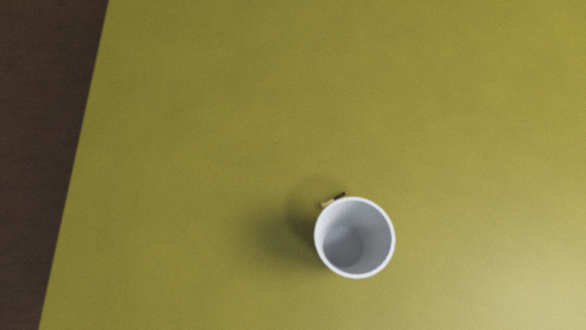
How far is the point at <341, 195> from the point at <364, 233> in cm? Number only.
5.4
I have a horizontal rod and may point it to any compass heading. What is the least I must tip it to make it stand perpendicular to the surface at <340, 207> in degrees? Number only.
8
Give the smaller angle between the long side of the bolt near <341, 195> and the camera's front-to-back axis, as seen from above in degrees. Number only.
60
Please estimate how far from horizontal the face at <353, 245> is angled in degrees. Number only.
0
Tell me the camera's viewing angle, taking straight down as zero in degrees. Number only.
19
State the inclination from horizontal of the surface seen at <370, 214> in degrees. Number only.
82
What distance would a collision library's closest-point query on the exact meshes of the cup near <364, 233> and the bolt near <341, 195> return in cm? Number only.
2.1
